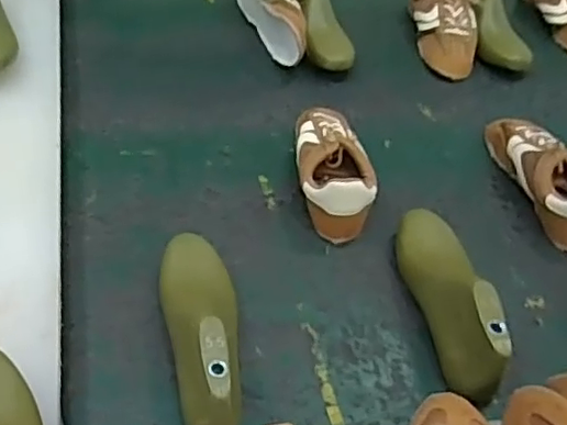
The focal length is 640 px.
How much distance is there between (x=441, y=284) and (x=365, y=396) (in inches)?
5.18

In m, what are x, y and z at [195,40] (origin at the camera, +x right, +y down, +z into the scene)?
(-0.143, -0.262, 1.008)

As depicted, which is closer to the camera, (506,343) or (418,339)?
(506,343)

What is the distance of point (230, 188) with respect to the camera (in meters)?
0.79

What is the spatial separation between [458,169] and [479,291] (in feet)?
0.92

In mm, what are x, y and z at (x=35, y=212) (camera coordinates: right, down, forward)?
(-265, 0, 651)

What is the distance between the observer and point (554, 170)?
32.39 inches

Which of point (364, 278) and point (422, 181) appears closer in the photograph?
point (364, 278)

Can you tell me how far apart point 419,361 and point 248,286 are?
190 mm

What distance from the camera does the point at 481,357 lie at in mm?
609

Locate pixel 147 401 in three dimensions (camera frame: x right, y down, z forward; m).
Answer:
(-0.128, 0.178, 0.571)

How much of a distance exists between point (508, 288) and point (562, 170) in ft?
0.56

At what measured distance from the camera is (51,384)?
517 millimetres

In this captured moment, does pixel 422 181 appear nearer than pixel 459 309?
No

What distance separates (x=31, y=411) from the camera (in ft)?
1.55

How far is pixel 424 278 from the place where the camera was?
2.197 ft

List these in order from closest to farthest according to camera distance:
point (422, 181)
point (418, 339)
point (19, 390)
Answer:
point (19, 390), point (418, 339), point (422, 181)

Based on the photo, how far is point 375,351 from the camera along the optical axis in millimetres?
661

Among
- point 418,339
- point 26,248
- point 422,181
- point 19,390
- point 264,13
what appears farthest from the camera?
point 264,13

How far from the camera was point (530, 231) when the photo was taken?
2.685 feet

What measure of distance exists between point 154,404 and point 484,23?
0.80 m

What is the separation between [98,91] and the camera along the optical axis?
2.881 ft

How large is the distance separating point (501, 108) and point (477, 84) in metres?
0.06
